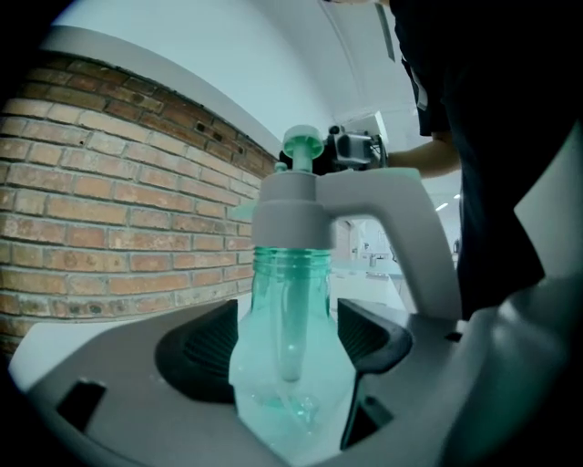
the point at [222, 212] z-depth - 0.477 m
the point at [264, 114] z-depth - 0.454 m
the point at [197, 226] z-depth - 0.394 m
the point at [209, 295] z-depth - 0.415 m
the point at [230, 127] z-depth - 0.474 m
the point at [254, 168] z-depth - 0.610 m
